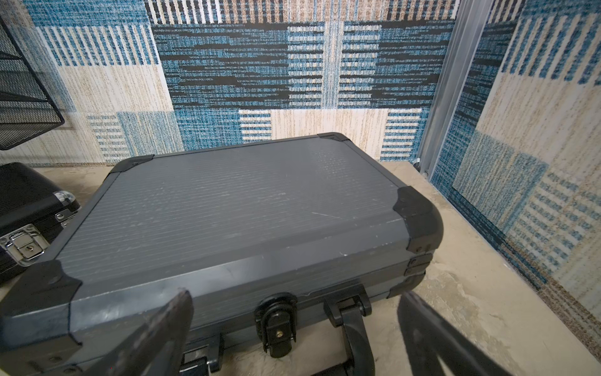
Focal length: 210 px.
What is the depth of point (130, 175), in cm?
23.8
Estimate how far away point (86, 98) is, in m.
0.451
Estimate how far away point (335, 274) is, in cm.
16.4
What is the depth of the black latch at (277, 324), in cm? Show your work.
Real size ≈ 3.1 cm
Edge pixels: (256, 324), (296, 325)
Apparent size = √((296 − 256)² + (325 − 324)²) = 40 px
Distance from the camera = focal length × real size / apparent size = 210 × 3.1 / 40 = 16.3 cm
